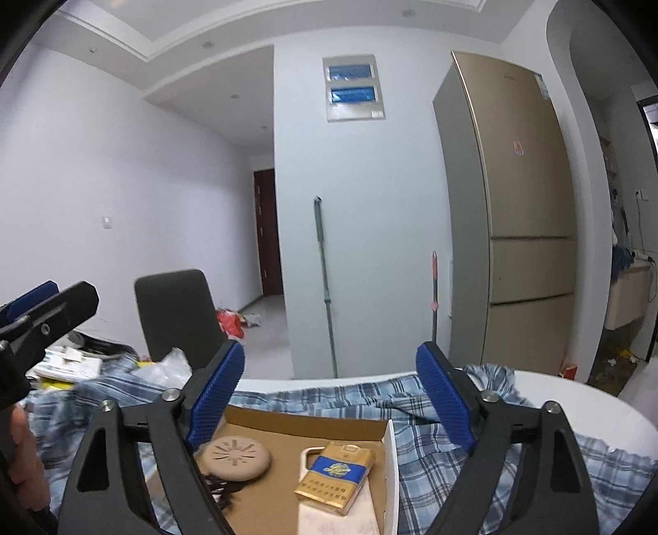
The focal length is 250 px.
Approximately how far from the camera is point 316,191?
51.66 inches

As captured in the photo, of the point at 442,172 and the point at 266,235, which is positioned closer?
the point at 442,172

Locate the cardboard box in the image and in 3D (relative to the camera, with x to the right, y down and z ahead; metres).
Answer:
(385, 443), at (0.070, 0.205, 0.254)

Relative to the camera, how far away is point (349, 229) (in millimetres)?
1320

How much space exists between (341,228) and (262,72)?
158.9 cm

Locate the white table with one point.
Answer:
(584, 401)

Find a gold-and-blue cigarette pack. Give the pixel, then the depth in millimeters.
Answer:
(337, 478), 189 millimeters

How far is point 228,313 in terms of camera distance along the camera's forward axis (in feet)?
7.92

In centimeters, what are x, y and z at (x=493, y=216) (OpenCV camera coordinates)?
(60.3, -21.2, 76.0)

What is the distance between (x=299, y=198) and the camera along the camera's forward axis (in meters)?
1.33

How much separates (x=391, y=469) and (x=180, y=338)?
3.334 feet

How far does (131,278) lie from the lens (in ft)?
5.02

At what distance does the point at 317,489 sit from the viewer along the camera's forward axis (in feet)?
0.57

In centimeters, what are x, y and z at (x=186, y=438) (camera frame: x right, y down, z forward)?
(-4.3, 5.0, 5.6)

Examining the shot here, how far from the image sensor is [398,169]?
1236 mm

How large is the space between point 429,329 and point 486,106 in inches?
46.17

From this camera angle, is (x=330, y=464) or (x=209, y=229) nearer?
(x=330, y=464)

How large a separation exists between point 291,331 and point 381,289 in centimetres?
57.1

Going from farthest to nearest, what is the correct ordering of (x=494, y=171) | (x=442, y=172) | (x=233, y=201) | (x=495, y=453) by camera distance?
1. (x=233, y=201)
2. (x=442, y=172)
3. (x=494, y=171)
4. (x=495, y=453)

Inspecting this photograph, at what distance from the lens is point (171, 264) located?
204.8 centimetres
